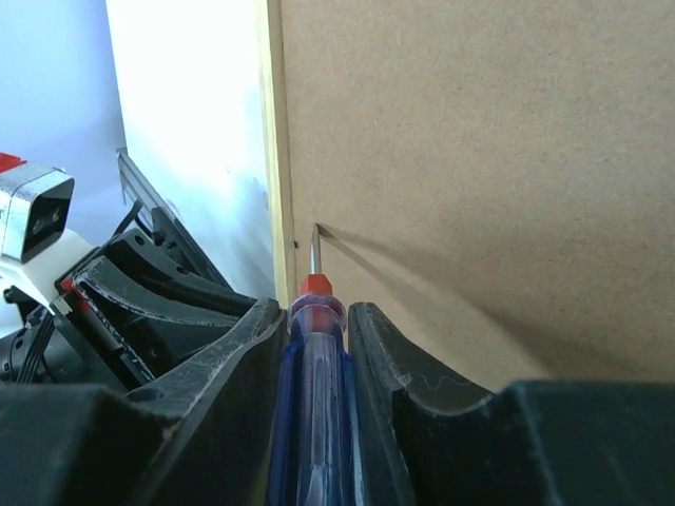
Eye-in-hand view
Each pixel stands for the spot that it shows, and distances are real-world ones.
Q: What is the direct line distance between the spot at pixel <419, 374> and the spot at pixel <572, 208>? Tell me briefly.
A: ~7.0 centimetres
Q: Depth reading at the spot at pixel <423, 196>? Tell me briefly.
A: I'd estimate 16.9 centimetres.
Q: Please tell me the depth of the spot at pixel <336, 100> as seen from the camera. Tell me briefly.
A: About 19.8 centimetres.
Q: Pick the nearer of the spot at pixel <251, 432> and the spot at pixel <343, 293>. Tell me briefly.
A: The nearer one is the spot at pixel <251, 432>.
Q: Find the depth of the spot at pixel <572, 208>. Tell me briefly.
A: It's about 12.3 centimetres away.
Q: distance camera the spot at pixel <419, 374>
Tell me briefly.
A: The spot at pixel <419, 374> sits about 8.5 centimetres away.
